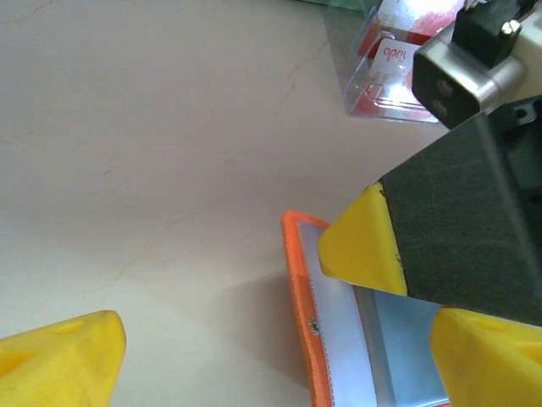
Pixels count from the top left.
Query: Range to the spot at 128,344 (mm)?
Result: 153 mm
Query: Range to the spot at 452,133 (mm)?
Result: 95 mm
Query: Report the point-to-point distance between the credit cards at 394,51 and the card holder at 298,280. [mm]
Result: 181 mm
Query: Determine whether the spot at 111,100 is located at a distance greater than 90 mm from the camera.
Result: yes
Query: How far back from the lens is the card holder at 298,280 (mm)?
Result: 135 mm
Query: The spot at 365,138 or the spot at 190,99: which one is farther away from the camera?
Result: the spot at 365,138
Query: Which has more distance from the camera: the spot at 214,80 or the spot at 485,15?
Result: the spot at 214,80
